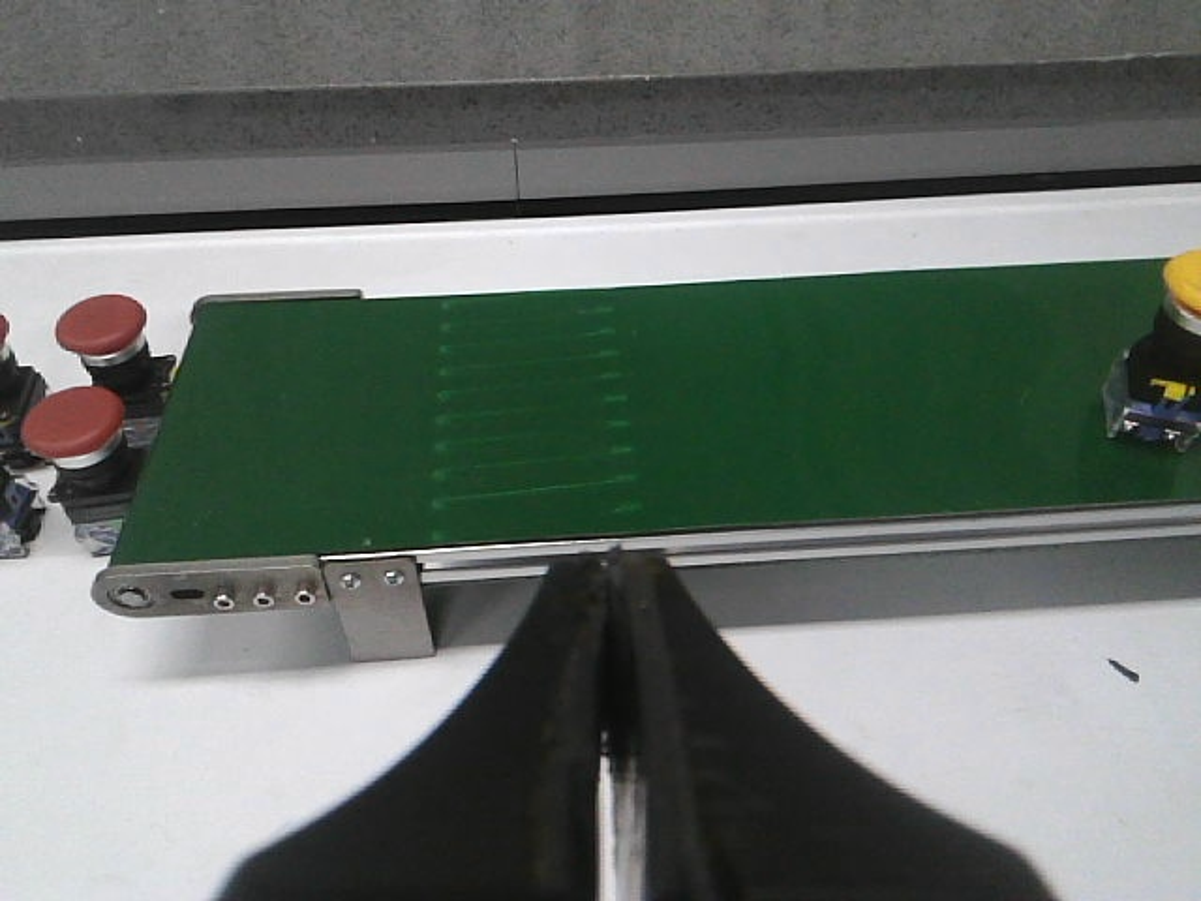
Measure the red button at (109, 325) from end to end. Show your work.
Actual size: about 3.7 cm
Opposite edges: (57, 325), (143, 325)
Size in the image = 143 - 57 = 86 px
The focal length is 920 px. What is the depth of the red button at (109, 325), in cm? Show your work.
Depth = focal length * actual size / size in the image = 920 * 3.7 / 86 = 39.6 cm
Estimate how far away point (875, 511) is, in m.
0.352
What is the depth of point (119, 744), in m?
0.357
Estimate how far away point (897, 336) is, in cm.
42.3
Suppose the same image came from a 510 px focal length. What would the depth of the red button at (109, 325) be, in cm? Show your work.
Depth = focal length * actual size / size in the image = 510 * 3.7 / 86 = 21.9 cm
